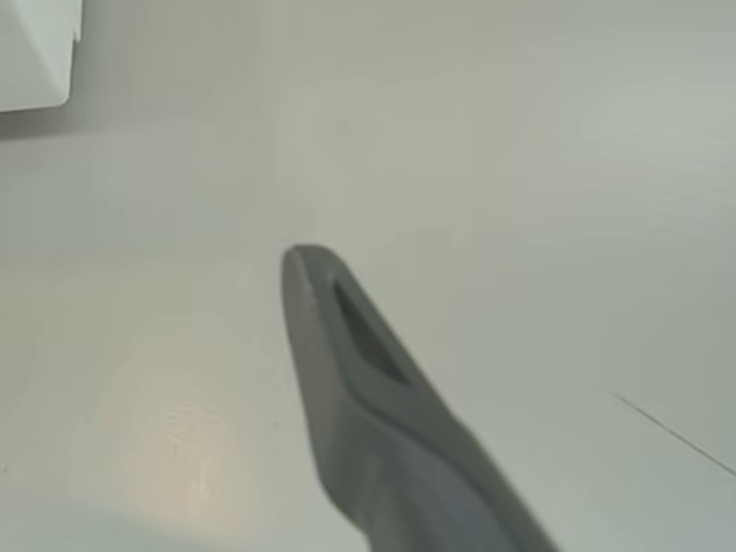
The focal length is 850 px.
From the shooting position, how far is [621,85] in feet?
1.446

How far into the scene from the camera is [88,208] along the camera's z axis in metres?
0.399

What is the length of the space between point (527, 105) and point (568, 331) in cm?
11.2

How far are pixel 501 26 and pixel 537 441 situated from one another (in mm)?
206

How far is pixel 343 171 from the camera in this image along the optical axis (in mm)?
414

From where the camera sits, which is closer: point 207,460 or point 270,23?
point 207,460

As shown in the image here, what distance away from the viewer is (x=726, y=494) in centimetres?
36.2

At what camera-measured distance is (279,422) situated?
0.360m

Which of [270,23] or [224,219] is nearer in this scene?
[224,219]

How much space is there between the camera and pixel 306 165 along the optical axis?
0.415 m

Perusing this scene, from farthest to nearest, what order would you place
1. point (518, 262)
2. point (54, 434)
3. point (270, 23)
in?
point (270, 23) > point (518, 262) > point (54, 434)

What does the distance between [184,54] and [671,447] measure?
0.282 metres

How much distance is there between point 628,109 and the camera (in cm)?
43.5

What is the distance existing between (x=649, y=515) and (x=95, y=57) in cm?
32.8

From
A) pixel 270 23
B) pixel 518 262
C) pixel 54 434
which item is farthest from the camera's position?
pixel 270 23

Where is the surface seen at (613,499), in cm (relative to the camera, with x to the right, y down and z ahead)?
(8.5, 8.2, 35.8)

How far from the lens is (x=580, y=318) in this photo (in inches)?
15.30

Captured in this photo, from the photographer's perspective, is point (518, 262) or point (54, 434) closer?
point (54, 434)

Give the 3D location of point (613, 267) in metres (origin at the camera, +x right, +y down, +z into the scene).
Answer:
(0.095, -0.004, 0.400)

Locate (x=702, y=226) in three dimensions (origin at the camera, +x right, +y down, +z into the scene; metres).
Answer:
(0.131, -0.021, 0.410)

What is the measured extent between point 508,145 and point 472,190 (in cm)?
2.9

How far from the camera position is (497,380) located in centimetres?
37.5

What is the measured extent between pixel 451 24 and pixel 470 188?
0.309 feet
